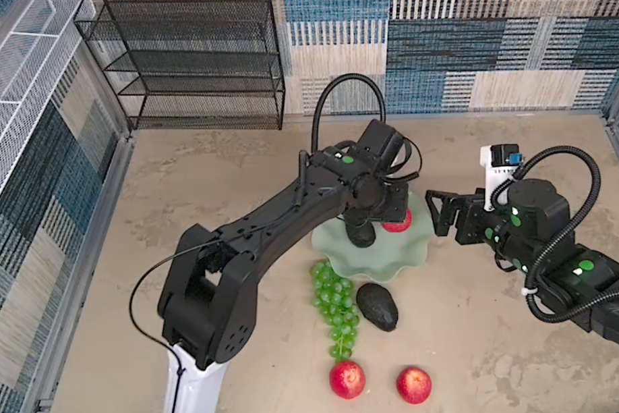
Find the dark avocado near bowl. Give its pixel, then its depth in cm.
(375, 301), 88.5 cm
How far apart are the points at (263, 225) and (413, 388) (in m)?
0.41
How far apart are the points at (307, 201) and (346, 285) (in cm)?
35.6
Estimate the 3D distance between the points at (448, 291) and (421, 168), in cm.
29.8
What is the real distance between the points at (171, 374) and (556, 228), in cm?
47.2
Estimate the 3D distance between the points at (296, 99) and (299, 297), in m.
0.49
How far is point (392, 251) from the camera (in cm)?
99.2
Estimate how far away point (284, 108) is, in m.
1.16
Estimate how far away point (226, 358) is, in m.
0.55
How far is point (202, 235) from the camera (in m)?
0.54
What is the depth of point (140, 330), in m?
0.52
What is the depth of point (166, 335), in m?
0.56
